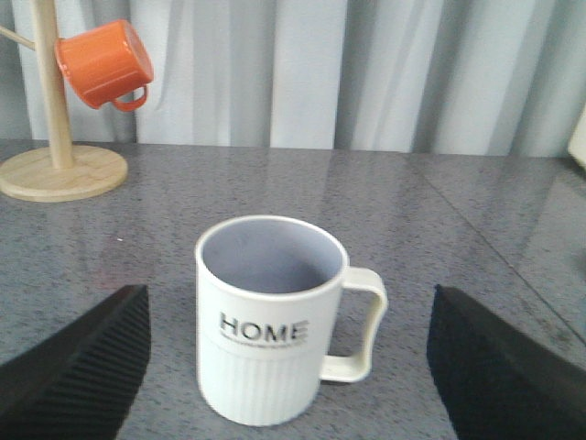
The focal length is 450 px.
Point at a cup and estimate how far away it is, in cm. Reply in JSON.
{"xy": [273, 274], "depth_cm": 29.6}
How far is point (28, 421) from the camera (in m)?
0.07
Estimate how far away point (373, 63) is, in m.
0.62
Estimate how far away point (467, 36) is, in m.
0.62
